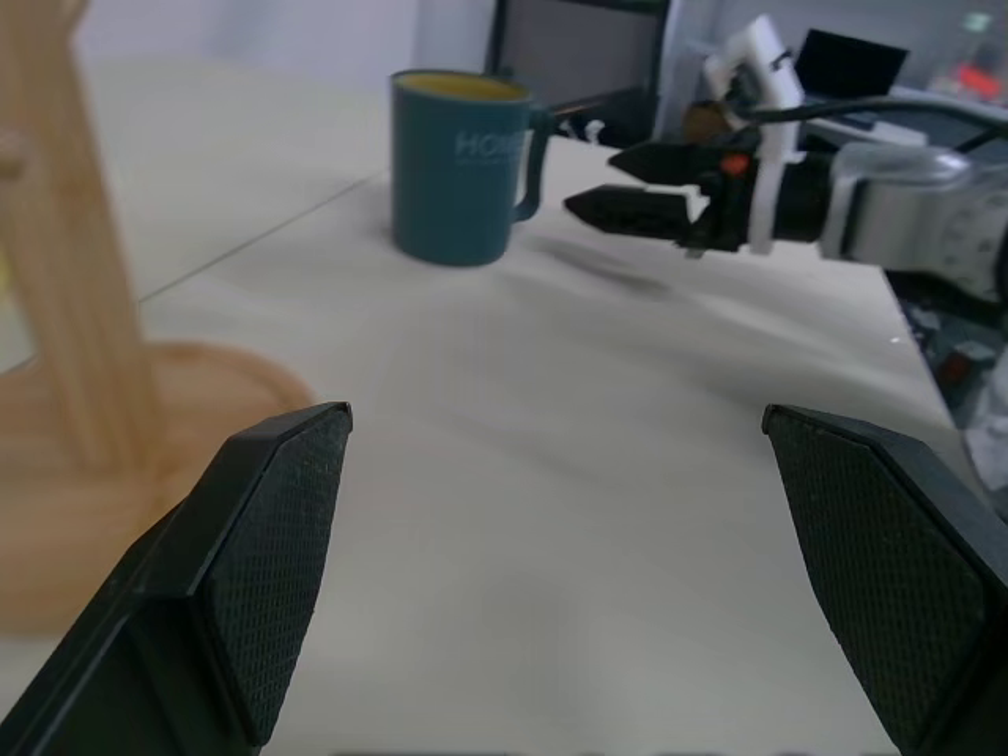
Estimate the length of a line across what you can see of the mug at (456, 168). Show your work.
Physical span ≈ 7.5 cm
Edges: (391, 168), (520, 168)
Span in pixels = 520 − 391 = 129 px
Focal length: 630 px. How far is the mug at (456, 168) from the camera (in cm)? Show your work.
Distance from the camera = focal length × physical span / span in pixels = 630 × 7.5 / 129 = 36.6 cm
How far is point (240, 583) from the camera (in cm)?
6.4
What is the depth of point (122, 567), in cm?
6.1
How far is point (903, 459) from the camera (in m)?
0.073
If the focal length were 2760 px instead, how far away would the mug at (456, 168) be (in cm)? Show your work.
Distance from the camera = focal length × physical span / span in pixels = 2760 × 7.5 / 129 = 160.5 cm
